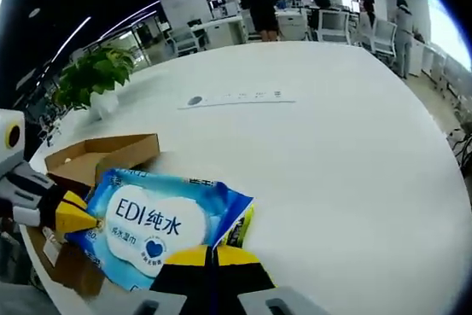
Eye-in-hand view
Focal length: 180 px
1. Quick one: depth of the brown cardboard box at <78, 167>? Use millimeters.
316
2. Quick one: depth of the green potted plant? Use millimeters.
501
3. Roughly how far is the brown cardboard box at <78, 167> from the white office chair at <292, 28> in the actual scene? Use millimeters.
2968
